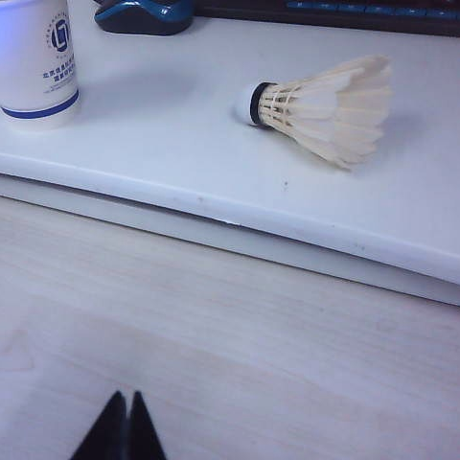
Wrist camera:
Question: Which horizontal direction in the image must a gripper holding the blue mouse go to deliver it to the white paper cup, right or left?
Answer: left

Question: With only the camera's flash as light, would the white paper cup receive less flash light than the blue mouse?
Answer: no

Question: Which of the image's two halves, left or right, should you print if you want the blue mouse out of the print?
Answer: right

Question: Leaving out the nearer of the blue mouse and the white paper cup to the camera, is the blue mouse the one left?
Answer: yes

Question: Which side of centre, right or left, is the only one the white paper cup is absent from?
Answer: right

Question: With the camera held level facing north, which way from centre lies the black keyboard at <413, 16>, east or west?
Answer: east

